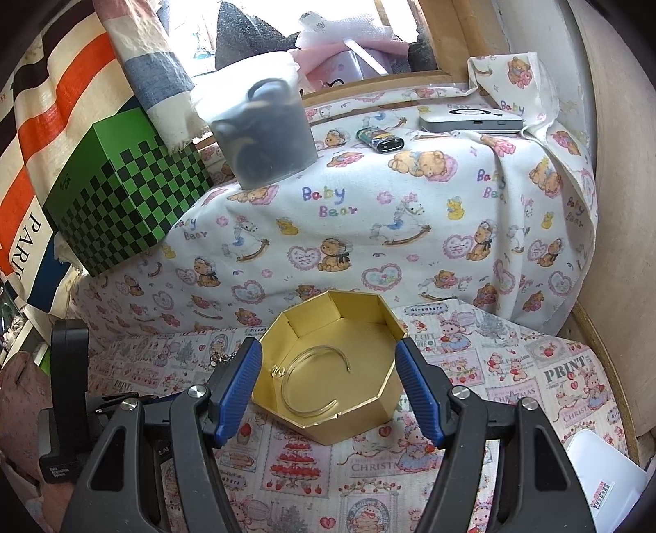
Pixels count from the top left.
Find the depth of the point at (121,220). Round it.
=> 17 cm from the camera.
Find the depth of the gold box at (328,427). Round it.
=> 13 cm from the camera.
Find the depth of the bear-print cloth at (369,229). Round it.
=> 19 cm from the camera.
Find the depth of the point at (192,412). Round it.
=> 6 cm from the camera.
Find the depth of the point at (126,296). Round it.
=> 27 cm from the camera.
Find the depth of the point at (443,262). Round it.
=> 20 cm from the camera.
